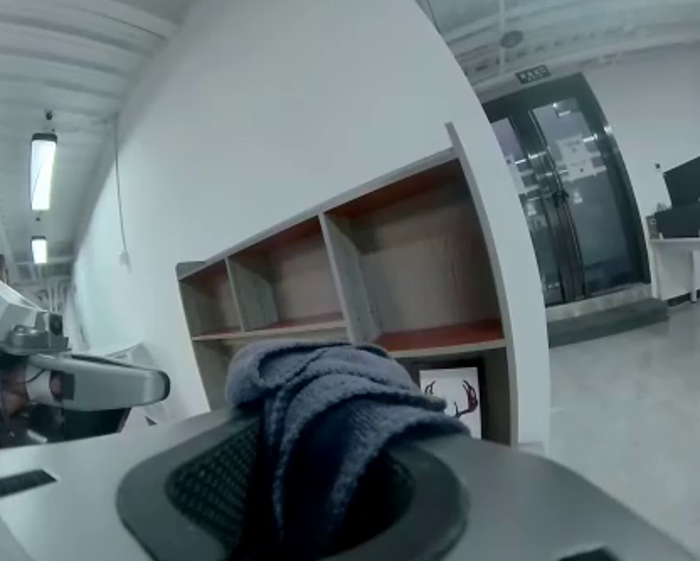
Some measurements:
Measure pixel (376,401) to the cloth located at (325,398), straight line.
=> 1.8 cm
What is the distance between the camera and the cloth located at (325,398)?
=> 7.9 cm
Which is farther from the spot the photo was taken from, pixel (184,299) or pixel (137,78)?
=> Pixel (137,78)
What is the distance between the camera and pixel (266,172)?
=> 68.9 cm
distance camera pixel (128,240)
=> 126.5 cm
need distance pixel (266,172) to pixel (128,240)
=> 132.0 cm
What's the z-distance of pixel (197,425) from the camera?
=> 7.2 cm
